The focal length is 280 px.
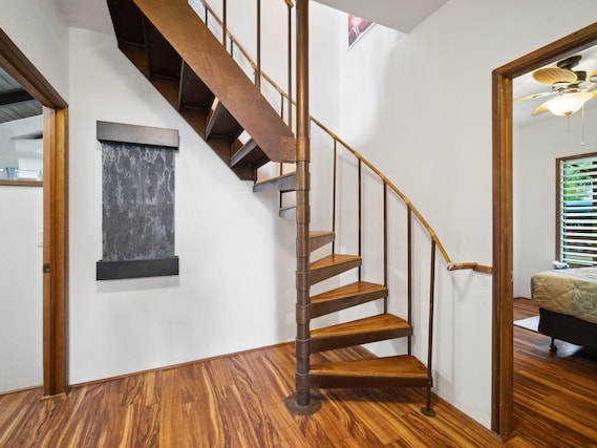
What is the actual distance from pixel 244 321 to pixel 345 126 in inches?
90.2

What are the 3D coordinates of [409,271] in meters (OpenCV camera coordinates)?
(0.87, 0.37, 2.24)

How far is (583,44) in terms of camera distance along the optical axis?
1.38 metres

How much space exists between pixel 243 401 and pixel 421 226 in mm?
1821

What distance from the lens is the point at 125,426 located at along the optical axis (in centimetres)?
170

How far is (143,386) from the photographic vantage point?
2.12 meters

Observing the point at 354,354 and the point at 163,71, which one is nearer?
the point at 163,71

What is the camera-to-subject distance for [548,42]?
1.47 metres

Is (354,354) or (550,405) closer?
(550,405)

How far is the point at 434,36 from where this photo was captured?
2083 mm

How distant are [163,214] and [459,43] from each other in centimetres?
252

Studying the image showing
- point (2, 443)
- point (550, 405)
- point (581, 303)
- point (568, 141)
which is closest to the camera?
point (2, 443)

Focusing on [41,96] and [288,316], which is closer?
[41,96]

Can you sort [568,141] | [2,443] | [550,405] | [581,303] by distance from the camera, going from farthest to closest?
[568,141], [581,303], [550,405], [2,443]

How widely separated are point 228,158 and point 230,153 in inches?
2.1

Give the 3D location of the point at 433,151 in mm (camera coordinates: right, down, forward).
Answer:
(988, -531, 2103)

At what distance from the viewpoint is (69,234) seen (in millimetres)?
2059

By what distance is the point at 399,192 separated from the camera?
2231mm

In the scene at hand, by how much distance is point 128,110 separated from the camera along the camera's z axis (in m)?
2.23

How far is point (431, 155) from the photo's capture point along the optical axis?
2120 millimetres

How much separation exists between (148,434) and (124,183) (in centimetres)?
177

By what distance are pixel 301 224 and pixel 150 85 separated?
1.76 m

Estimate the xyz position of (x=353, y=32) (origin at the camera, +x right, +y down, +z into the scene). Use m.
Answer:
(0.57, -2.02, 2.98)
